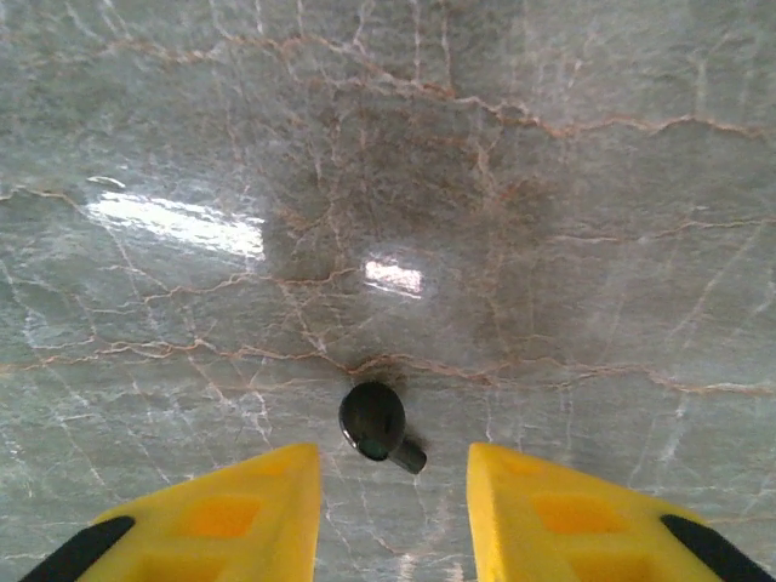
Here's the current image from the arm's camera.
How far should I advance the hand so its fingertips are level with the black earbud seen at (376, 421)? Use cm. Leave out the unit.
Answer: 0.7
